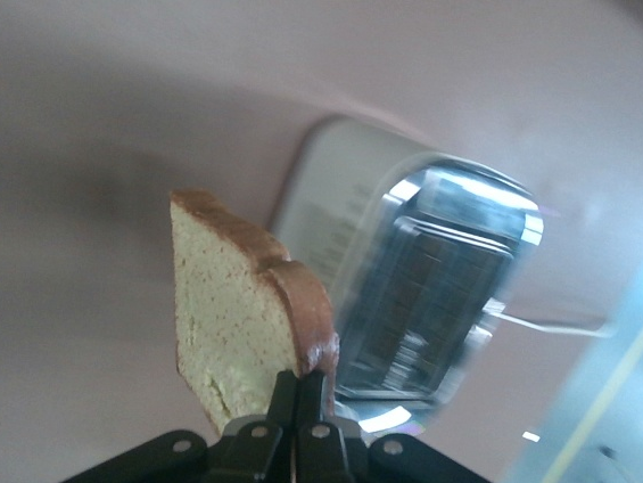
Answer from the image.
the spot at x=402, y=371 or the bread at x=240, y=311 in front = The bread at x=240, y=311.
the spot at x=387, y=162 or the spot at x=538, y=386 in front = The spot at x=387, y=162.
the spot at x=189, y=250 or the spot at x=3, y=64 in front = The spot at x=189, y=250.
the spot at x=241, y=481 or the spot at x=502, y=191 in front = The spot at x=241, y=481.
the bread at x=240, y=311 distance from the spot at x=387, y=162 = 0.181 m.
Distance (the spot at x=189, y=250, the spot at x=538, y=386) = 0.801 m.
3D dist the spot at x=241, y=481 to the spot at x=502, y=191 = 0.297 m.
